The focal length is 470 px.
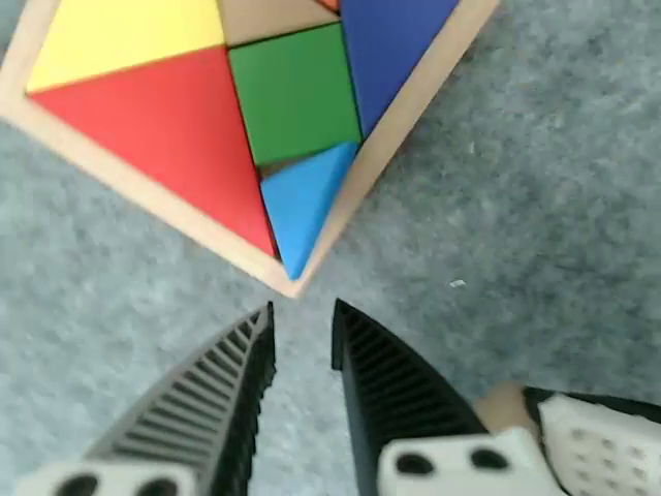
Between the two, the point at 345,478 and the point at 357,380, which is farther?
the point at 345,478

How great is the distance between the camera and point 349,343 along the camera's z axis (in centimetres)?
11.1

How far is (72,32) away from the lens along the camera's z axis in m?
0.148

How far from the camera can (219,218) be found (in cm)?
16.0

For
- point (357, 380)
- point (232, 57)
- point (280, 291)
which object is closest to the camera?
point (357, 380)

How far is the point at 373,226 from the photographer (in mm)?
166

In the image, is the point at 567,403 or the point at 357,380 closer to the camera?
the point at 357,380

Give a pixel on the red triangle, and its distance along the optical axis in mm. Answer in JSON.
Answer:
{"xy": [156, 135], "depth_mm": 154}

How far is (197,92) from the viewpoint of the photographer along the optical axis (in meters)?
0.149

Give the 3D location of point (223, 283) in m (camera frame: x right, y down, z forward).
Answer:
(-0.040, 0.013, 0.177)

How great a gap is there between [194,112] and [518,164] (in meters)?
0.108

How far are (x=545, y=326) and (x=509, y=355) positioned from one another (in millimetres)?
17

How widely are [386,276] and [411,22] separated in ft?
0.275

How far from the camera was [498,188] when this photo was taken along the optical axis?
0.158 metres

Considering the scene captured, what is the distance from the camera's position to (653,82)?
0.144 m

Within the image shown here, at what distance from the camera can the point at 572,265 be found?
0.163 m

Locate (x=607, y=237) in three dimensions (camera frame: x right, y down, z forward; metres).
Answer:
(0.094, -0.005, 0.159)

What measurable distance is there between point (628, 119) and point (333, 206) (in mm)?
98
